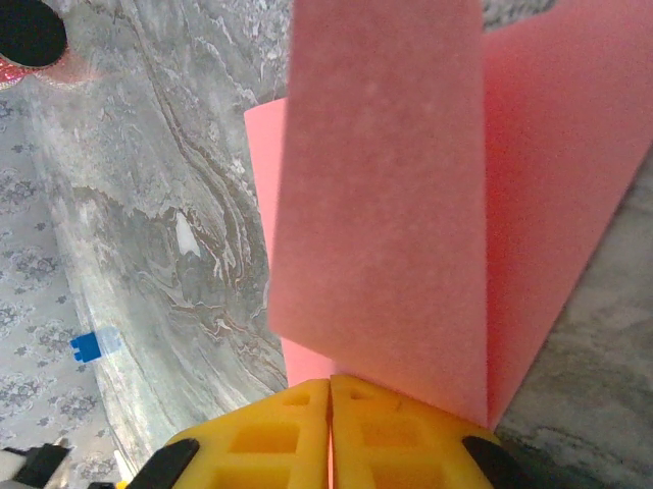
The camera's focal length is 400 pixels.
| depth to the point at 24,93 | 43.4 cm |
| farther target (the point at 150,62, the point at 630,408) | The point at 150,62 |
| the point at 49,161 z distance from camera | 41.8 cm |
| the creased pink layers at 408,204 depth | 6.0 cm |
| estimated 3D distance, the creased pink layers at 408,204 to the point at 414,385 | 3.4 cm |
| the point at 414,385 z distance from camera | 7.2 cm |
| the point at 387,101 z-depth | 5.7 cm |
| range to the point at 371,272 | 6.8 cm |
